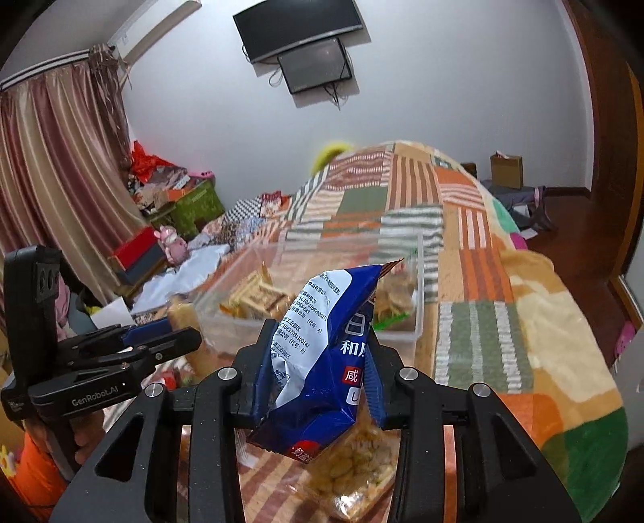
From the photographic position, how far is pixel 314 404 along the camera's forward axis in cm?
8.6

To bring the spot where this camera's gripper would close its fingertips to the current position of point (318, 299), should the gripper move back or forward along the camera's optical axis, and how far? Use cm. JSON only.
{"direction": "back", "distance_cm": 2.6}

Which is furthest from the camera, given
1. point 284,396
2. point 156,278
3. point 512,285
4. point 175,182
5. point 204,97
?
point 175,182

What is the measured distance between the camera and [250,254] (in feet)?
1.248

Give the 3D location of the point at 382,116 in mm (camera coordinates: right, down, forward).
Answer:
(420, -937, 1304)

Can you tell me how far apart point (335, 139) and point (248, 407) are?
5.441ft

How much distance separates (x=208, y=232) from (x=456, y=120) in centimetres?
164.8

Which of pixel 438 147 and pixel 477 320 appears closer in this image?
pixel 477 320

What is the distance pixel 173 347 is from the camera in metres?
0.144

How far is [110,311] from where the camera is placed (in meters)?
0.651

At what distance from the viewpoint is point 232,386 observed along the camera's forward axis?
0.071m

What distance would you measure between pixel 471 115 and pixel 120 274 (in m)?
2.241

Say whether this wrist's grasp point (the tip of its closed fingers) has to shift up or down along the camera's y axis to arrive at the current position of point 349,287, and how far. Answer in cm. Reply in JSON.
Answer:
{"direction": "up", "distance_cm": 2.8}

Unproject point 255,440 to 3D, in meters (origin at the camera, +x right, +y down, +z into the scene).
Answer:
(-0.024, 0.069, 0.080)

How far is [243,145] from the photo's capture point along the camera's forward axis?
160.2 cm

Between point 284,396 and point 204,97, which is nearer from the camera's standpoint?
point 284,396

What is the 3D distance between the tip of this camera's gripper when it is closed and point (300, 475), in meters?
0.127

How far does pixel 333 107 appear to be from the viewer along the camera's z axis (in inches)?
52.35

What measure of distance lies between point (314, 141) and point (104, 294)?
70.58 inches

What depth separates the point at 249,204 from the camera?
1162 mm

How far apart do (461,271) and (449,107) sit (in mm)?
1454

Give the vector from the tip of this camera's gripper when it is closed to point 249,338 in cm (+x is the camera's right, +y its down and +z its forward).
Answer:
(-7.2, 4.1, 12.5)

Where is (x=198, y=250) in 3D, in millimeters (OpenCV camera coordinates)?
(-548, -79, 1084)

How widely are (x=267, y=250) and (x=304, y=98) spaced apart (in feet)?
4.572

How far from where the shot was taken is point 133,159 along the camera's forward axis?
5.378 ft

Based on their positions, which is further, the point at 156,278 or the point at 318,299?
the point at 156,278

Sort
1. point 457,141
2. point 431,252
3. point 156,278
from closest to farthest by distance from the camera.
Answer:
point 431,252 → point 156,278 → point 457,141
